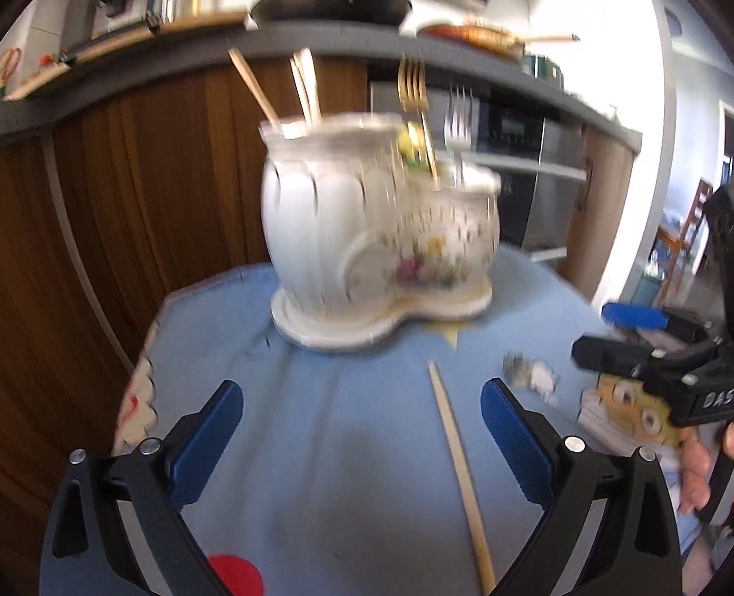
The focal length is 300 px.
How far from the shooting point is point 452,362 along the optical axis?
20.5cm

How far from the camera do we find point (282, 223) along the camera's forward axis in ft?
0.504

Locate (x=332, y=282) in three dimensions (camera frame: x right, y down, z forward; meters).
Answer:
(-0.019, -0.009, 0.167)

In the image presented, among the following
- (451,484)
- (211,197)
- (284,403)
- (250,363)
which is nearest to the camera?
(451,484)

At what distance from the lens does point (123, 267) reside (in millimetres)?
333

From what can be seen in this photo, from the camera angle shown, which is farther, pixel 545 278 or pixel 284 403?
pixel 545 278

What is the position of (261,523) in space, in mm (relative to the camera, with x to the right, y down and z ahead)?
(-50, 108, 105)

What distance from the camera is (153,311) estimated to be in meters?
0.390

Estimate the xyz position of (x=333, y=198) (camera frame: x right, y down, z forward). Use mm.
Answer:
(-17, -49, 141)

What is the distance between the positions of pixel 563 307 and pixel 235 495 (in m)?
0.324

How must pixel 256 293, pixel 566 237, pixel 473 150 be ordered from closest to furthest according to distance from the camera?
pixel 256 293, pixel 473 150, pixel 566 237

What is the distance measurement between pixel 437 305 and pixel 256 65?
35.7 centimetres

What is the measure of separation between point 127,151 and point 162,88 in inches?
3.69

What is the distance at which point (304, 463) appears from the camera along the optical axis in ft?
0.448

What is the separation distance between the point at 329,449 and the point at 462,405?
8.7 centimetres

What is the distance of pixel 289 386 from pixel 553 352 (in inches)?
8.20

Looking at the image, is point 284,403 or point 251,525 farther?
point 284,403

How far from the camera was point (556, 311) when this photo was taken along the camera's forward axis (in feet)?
0.843

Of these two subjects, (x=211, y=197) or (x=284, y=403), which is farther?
(x=211, y=197)

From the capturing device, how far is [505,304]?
0.265m

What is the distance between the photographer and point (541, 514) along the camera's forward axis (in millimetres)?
106

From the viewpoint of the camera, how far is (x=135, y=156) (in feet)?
0.870

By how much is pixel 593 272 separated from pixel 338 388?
1.116 metres
